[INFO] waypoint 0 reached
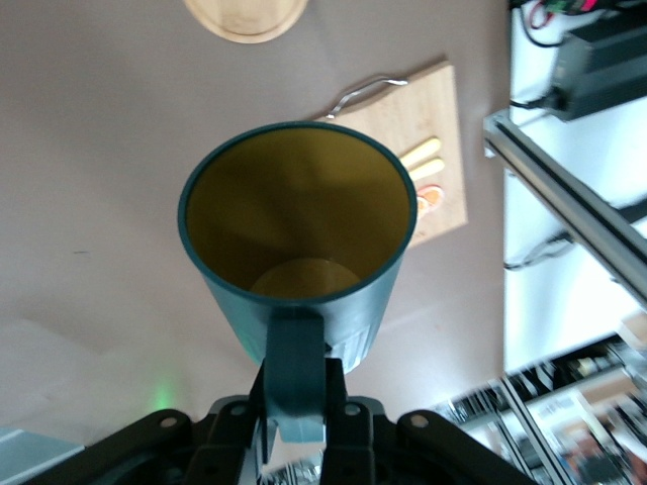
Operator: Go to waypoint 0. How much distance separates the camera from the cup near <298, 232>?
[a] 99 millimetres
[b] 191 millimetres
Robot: [b]
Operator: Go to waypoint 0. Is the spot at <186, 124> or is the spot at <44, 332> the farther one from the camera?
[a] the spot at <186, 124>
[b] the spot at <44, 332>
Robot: [b]
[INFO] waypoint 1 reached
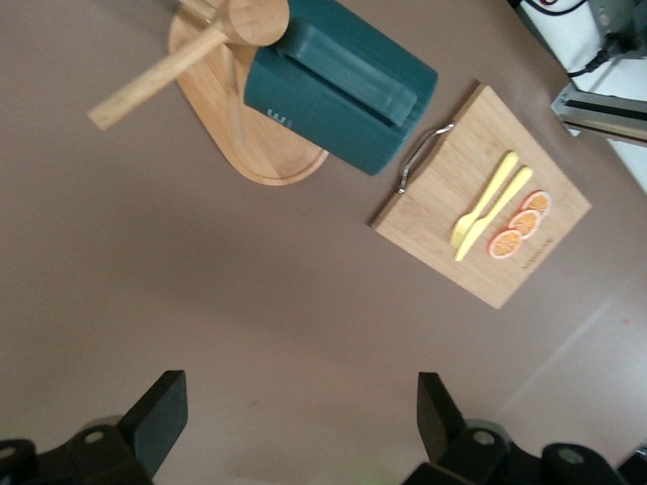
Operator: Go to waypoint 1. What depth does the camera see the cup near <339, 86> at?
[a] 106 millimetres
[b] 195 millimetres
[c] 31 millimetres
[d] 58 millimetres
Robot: [b]
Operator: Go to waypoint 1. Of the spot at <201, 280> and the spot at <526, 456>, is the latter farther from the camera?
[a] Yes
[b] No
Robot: [b]
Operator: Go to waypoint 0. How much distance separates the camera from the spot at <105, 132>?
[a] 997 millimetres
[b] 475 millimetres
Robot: [b]
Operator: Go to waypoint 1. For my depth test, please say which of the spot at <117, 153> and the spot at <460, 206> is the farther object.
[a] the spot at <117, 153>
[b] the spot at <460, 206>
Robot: [b]
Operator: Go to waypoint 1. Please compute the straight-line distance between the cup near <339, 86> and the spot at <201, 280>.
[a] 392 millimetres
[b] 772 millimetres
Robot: [a]
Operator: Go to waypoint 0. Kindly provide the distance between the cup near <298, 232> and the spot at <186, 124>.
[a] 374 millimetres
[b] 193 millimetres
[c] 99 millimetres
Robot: [a]
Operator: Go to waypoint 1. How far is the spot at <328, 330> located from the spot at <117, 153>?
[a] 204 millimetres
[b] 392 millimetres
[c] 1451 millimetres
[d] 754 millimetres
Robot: [b]
